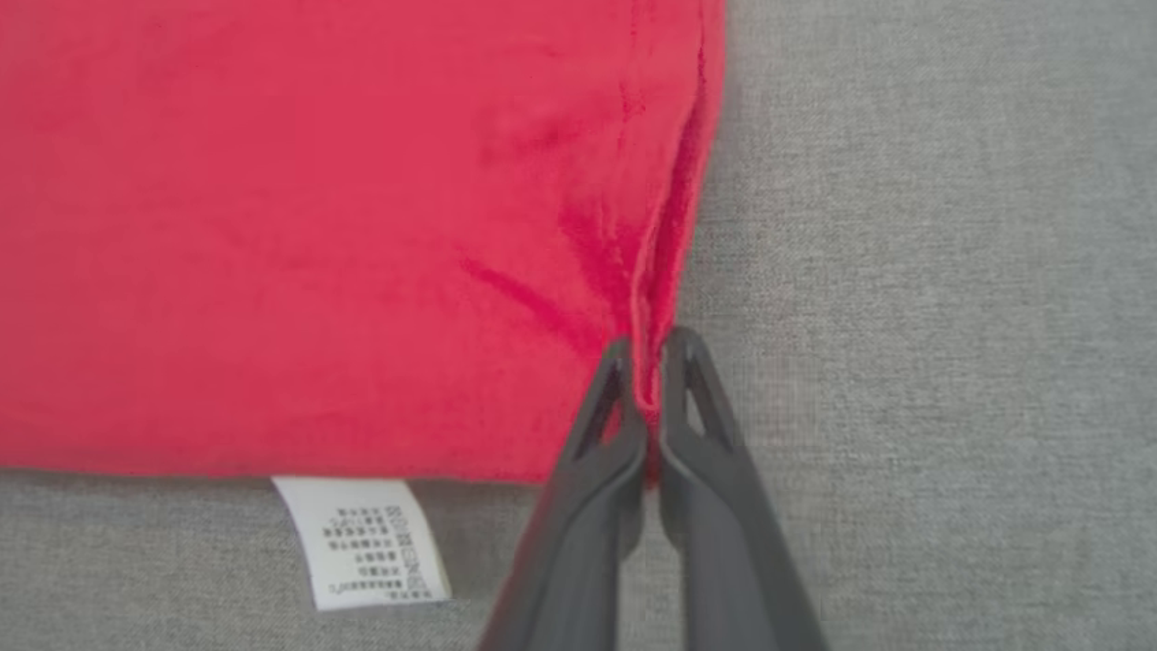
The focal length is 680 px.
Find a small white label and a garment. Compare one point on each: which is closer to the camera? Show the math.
Small white label: at (375, 513), depth: about 13.0 cm
Garment: at (246, 55), depth: about 19.4 cm
Compare the depths: 13.0 < 19.4
Answer: small white label
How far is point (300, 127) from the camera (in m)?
0.18
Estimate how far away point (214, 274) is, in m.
0.16
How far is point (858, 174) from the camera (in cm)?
15.1
